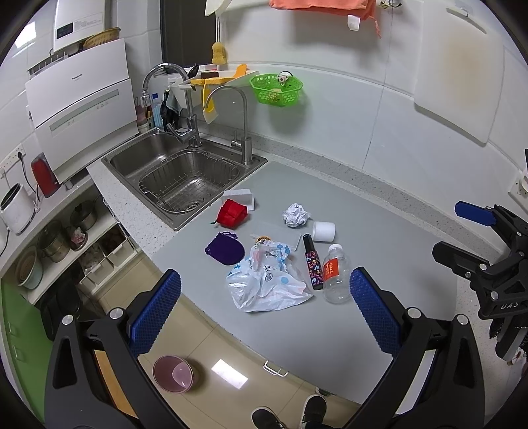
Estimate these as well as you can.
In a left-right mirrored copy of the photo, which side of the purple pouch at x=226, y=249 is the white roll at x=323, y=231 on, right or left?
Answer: left
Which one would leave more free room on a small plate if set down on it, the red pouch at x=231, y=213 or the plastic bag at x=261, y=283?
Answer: the red pouch
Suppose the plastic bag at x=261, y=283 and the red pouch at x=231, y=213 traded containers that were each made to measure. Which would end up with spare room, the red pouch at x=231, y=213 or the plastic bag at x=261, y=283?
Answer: the red pouch
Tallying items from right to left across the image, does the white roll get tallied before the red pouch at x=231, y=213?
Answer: yes
